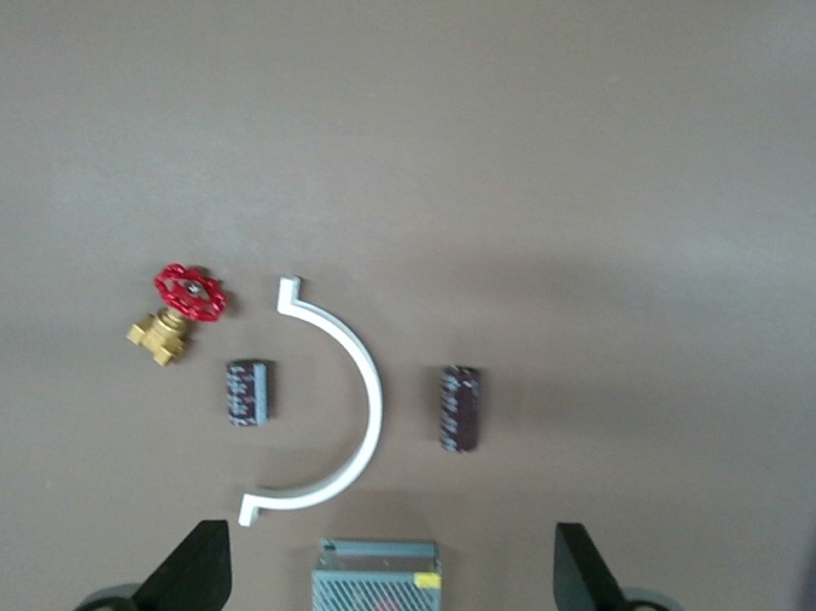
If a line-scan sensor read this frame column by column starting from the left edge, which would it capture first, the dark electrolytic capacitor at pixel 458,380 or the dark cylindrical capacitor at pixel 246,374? The dark cylindrical capacitor.
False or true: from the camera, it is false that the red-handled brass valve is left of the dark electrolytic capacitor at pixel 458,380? False.
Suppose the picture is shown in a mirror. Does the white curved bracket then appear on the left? No.
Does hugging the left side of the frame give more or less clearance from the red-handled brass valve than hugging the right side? Less.
